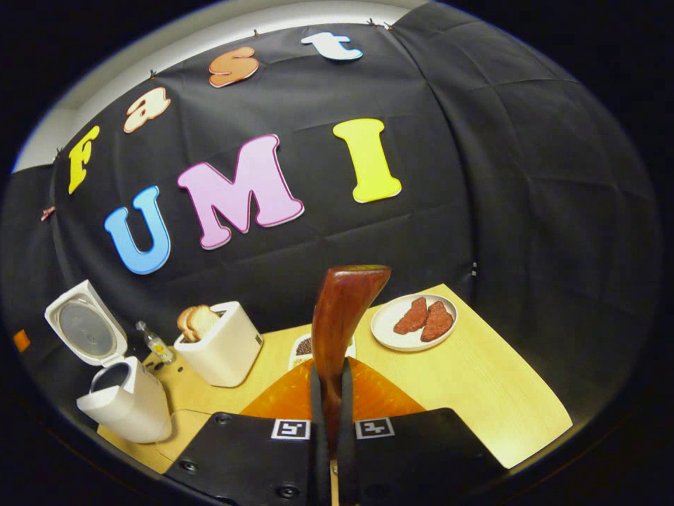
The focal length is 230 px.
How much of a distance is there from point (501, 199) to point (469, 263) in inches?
12.19

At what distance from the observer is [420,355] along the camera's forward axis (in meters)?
0.370

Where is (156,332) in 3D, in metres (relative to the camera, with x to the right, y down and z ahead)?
(-0.743, 0.368, 0.651)

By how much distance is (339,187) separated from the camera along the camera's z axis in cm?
63.5

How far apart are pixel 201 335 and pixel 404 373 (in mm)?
421

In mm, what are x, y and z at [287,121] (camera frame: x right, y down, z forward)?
(-144, -450, 561)

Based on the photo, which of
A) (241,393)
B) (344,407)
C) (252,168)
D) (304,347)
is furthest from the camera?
(252,168)

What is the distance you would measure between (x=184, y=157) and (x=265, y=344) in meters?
0.711

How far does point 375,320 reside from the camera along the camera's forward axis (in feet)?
1.643

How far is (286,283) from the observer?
693mm

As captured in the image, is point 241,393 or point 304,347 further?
point 304,347

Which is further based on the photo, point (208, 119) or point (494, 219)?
point (494, 219)

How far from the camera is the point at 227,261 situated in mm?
654

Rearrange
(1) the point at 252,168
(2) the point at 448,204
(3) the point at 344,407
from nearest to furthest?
(3) the point at 344,407
(1) the point at 252,168
(2) the point at 448,204

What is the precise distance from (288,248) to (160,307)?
1.967 feet

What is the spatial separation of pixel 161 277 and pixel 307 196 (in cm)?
62.8

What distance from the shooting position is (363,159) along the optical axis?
2.035ft

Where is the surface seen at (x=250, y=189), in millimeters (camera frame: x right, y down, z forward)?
(-252, -214, 606)

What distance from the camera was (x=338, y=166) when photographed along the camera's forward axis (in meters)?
0.619

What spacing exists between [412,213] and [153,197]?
0.884 metres

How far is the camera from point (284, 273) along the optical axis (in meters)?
0.683

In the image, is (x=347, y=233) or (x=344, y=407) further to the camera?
(x=347, y=233)

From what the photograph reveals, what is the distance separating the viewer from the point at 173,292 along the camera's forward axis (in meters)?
0.655
